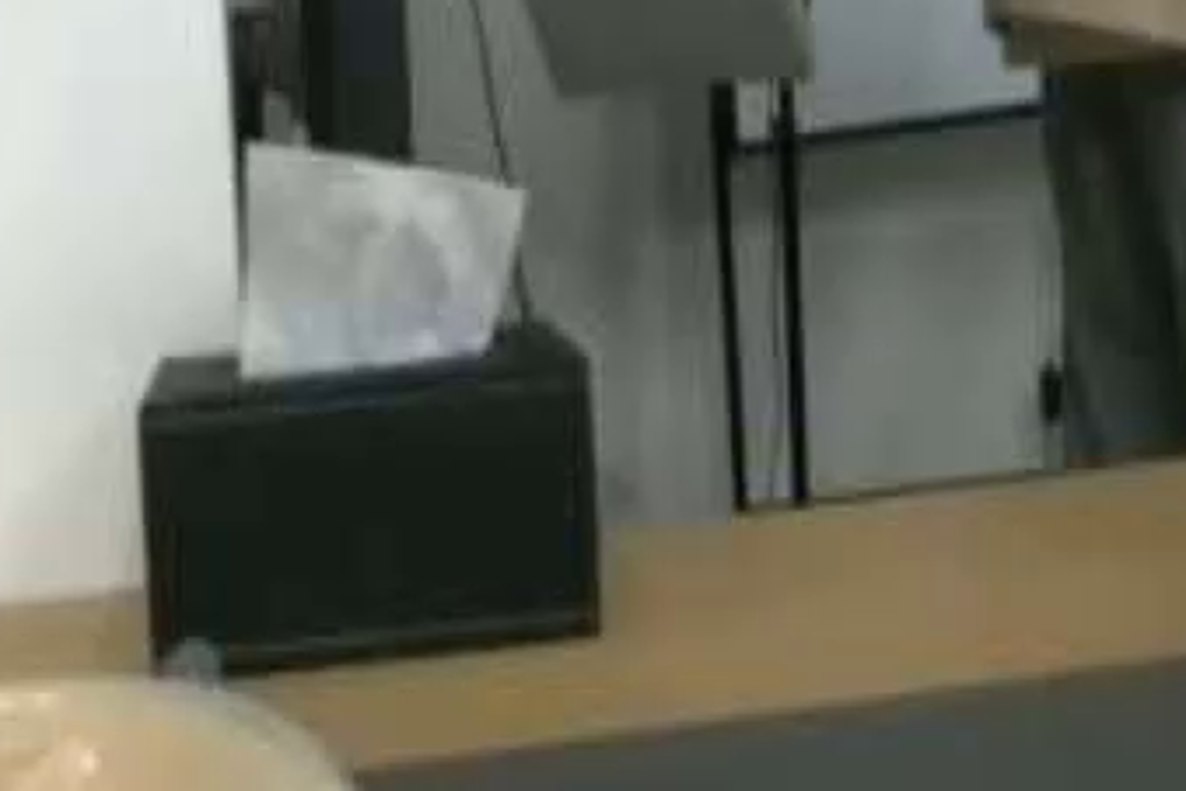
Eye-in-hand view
Prompt: From end to end, how long is the black tissue box? Roughly is fine. Say it as you would aloud.
Response: Nineteen centimetres.

Prompt: For this image, determine the depth of the black tissue box. Roughly is fine. Say it as you would aloud.
Response: Seventy-four centimetres.

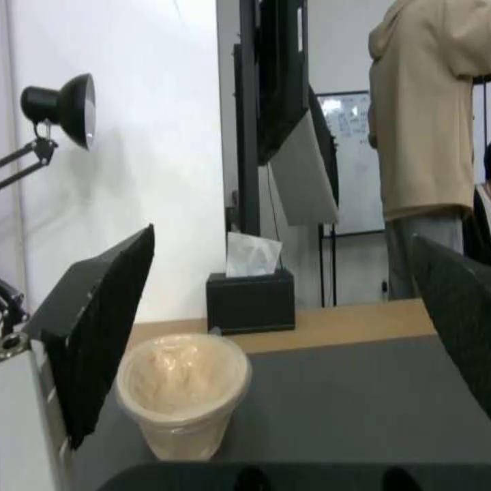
Prompt: For this image, determine the depth of the black desk lamp near column 68, row 108. Roughly is fine. Say it as you would aloud.
Response: Sixty-eight centimetres.

